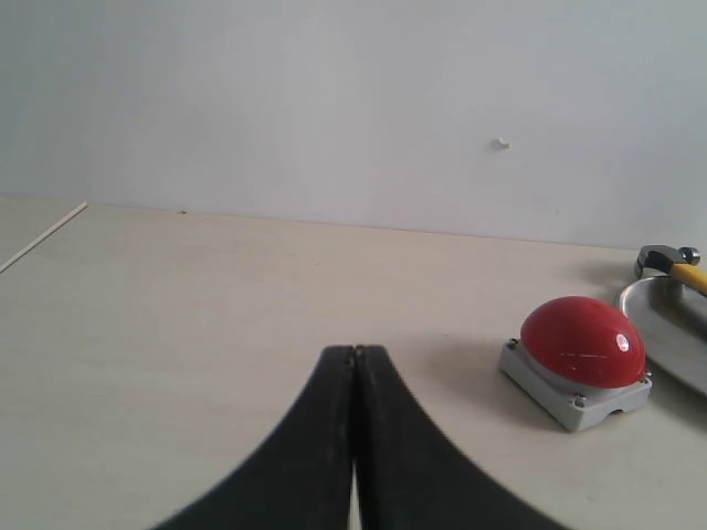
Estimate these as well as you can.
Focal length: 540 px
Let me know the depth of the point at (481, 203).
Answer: Roughly 68.4 cm.
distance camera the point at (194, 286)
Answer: Roughly 55.1 cm.
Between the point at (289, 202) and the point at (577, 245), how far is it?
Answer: Roughly 37.4 cm.
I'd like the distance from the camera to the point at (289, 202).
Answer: Roughly 69.7 cm.
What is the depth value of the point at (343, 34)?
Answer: Roughly 59.2 cm.
